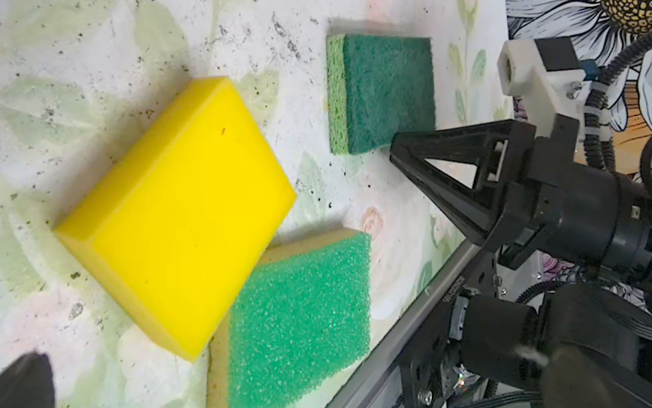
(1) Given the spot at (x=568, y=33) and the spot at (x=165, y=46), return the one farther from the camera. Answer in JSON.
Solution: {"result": "spot at (x=568, y=33)"}
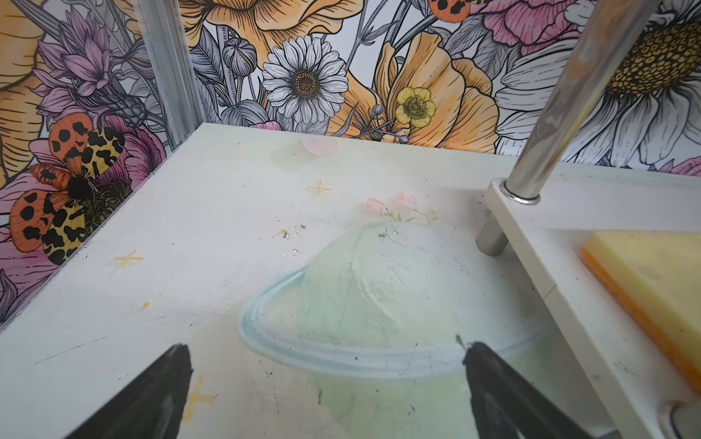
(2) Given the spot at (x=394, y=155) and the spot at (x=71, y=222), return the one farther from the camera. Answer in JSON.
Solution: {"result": "spot at (x=394, y=155)"}
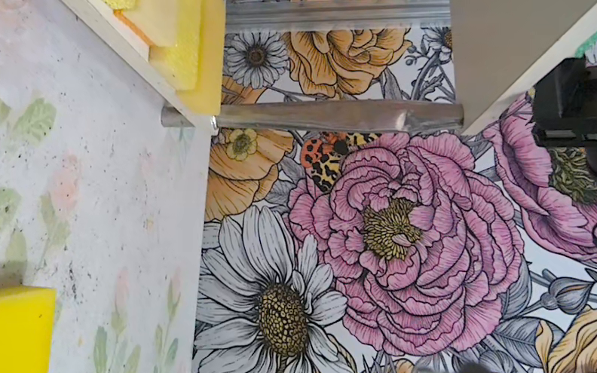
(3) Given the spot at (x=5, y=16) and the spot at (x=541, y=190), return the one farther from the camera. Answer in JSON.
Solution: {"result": "spot at (x=541, y=190)"}
